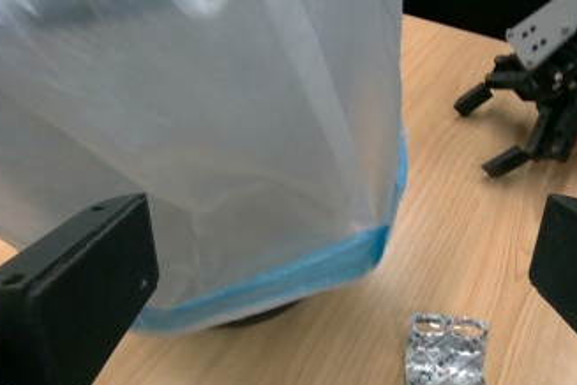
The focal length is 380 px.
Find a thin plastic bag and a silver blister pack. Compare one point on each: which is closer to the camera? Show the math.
Thin plastic bag: at (210, 103), depth ≈ 10.1 cm
Silver blister pack: at (445, 352), depth ≈ 28.4 cm
Comparison: 10.1 < 28.4
Answer: thin plastic bag
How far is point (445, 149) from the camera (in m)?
0.424
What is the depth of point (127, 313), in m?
0.081
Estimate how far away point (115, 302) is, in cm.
7.7
